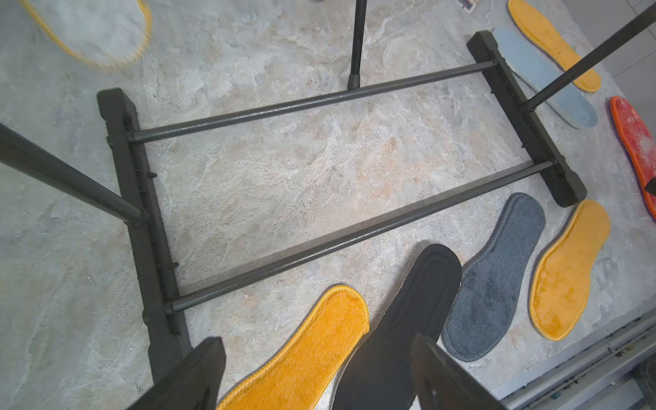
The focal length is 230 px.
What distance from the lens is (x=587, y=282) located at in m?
0.33

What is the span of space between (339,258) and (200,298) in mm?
153

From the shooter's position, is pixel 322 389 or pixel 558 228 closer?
pixel 322 389

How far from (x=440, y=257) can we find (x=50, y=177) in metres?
0.36

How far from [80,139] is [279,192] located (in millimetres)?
231

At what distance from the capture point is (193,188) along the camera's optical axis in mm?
268

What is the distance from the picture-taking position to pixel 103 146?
263 millimetres

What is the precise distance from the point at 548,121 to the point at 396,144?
12.51 inches

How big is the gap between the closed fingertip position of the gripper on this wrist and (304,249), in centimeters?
18.0

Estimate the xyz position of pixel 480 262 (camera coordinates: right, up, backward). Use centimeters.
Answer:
(21.6, -6.0, -30.4)

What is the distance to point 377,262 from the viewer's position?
286 mm

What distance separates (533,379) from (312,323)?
0.29 meters

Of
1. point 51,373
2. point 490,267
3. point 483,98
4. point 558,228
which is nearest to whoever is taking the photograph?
point 51,373

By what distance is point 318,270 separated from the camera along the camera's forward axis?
0.27m

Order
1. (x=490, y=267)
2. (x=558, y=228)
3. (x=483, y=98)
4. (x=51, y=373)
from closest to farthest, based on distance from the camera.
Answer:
1. (x=51, y=373)
2. (x=490, y=267)
3. (x=558, y=228)
4. (x=483, y=98)

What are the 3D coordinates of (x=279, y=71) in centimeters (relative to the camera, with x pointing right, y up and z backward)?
(-5.7, 19.5, -33.3)

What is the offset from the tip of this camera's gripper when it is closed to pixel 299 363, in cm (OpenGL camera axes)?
(-2.0, -9.4, -14.2)

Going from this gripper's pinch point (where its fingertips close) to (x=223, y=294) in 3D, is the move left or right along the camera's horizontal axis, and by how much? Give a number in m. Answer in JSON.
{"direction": "left", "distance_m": 0.097}

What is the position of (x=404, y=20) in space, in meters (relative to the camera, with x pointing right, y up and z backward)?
(0.155, 0.330, -0.413)

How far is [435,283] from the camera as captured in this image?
0.28 meters

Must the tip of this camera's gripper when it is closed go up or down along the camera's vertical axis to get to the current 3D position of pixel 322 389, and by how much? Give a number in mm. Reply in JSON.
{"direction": "down", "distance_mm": 117}

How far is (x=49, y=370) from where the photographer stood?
20.6 centimetres

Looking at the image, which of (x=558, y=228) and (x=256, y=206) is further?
(x=558, y=228)

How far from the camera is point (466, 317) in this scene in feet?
0.92

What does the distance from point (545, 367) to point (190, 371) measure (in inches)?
16.55

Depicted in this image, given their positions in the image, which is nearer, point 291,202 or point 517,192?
point 291,202

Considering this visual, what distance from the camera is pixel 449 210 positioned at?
325 mm
